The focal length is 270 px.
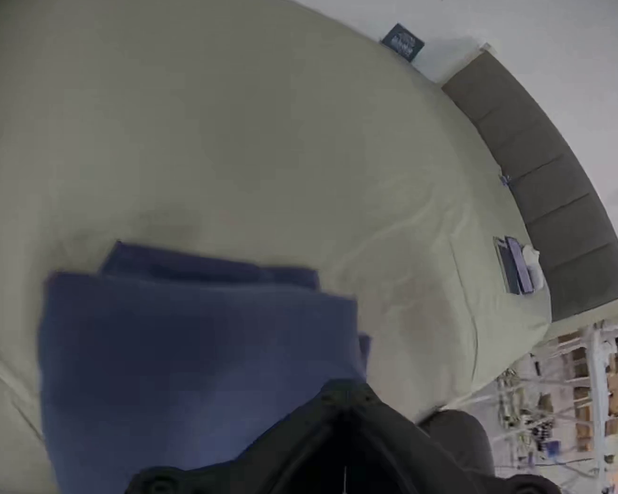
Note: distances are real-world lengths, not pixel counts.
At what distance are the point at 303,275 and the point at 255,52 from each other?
0.394 metres

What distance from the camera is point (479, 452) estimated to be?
0.208 m

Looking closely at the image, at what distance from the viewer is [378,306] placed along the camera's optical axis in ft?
0.928

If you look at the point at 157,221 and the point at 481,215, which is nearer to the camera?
the point at 157,221

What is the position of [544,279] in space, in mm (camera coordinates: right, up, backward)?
(704, -83, -588)

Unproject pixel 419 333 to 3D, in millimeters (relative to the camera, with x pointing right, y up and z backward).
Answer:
(133, -105, -295)

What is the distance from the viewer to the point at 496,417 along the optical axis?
1042 mm

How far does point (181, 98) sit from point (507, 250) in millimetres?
732

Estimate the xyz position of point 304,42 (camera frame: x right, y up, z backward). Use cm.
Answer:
(-2.9, 46.3, -49.9)

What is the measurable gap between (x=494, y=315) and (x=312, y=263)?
383 mm

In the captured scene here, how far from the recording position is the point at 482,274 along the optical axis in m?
0.432

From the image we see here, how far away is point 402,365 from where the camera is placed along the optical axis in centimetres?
26.5

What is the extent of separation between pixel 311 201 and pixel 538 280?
2.346ft

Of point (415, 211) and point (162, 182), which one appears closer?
point (162, 182)

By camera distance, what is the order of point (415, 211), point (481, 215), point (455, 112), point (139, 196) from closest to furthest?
point (139, 196), point (415, 211), point (481, 215), point (455, 112)

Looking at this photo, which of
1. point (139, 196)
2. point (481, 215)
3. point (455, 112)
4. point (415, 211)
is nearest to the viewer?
point (139, 196)

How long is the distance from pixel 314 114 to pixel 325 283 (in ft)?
0.850

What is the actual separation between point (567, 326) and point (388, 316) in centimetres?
74.0

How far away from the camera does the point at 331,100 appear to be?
41.8cm

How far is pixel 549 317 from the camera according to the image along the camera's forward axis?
54.2 centimetres

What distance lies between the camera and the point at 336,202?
0.310 meters

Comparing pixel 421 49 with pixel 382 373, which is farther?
pixel 421 49

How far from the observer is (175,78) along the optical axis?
0.272m
